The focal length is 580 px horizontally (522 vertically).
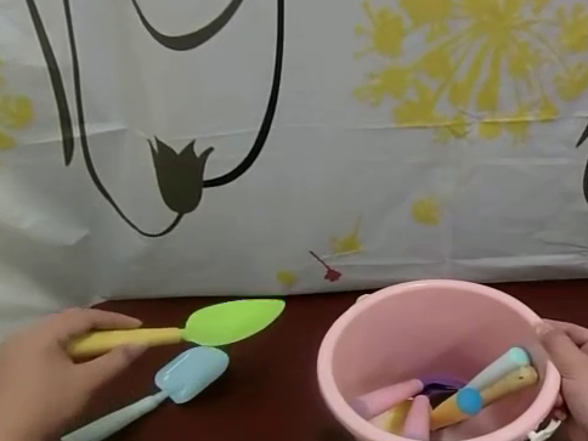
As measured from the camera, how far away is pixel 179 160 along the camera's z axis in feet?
2.26

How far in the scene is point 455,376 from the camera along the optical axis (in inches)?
23.20

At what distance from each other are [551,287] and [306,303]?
1.223ft

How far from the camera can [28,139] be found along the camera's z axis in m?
0.70

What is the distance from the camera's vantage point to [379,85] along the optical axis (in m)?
0.61

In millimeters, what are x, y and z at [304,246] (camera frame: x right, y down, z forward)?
(15, 37, 765)

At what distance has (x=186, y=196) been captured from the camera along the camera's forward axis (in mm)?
727

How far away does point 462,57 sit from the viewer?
0.58 metres

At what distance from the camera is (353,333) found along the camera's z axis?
55.2 cm

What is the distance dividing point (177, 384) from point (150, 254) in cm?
19.0

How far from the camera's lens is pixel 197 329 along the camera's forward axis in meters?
0.61

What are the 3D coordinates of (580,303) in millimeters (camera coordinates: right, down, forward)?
(431, 135, 808)

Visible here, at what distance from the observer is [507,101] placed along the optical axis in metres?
0.60

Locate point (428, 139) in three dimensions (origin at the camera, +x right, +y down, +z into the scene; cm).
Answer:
(14.7, -10.0, 64.1)

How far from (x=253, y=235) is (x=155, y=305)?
0.781ft
